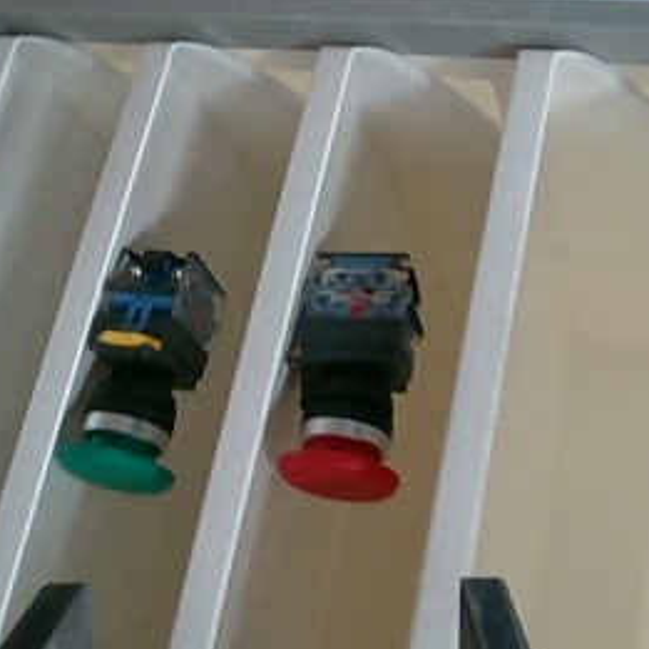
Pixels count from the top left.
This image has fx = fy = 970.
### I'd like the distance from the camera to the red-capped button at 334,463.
0.287 m

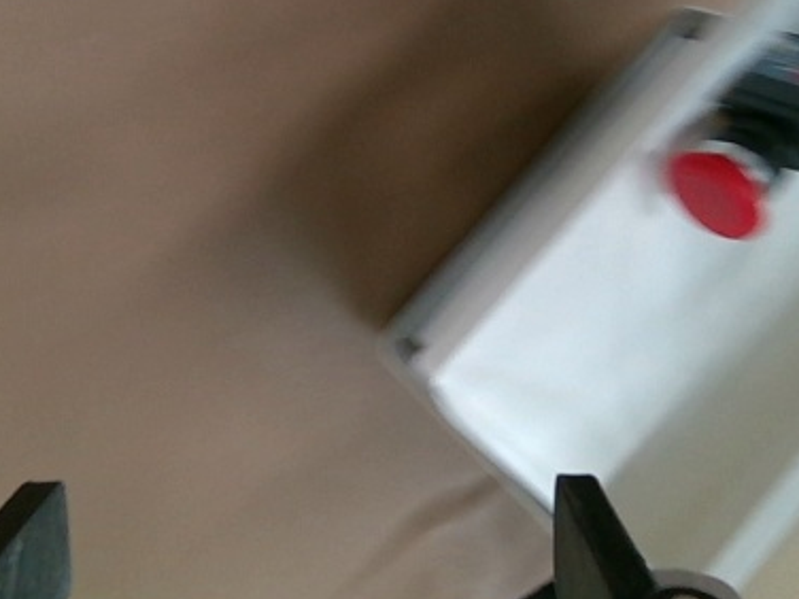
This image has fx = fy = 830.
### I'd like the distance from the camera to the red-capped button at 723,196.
0.290 m

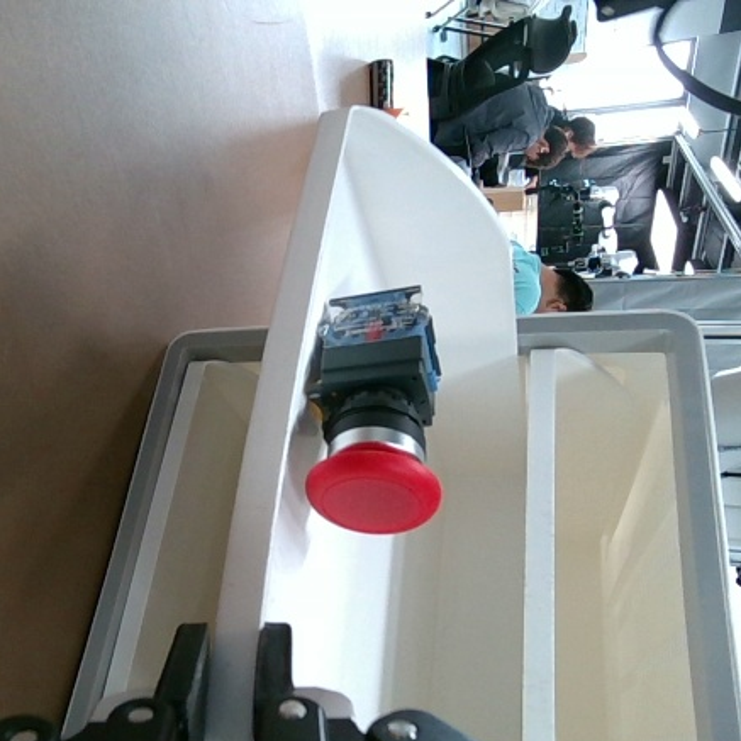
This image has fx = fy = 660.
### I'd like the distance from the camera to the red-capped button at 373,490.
0.193 m

